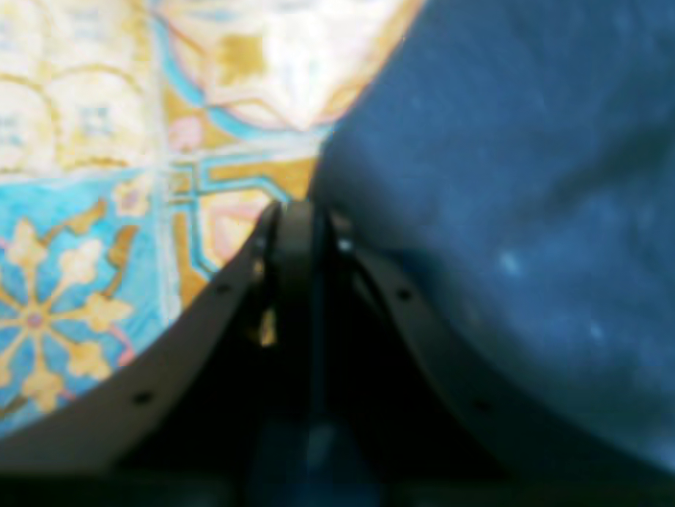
1. Where along the depth axis is the shirt near column 536, row 210, counting from the camera?
0.123 meters.
2. The surface at column 100, row 359 is how far from the camera?
0.129 meters.
3. Report the depth value at the tablecloth near column 23, row 247.
0.123 meters.
4. What's the distance to the surface at column 434, row 158 from the camera position?
0.121 meters.
5. What's the distance to the surface at column 84, row 114 from the camera position?
0.119 meters.
6. Please report the distance between the lens and the surface at column 190, row 92.
0.122 meters.
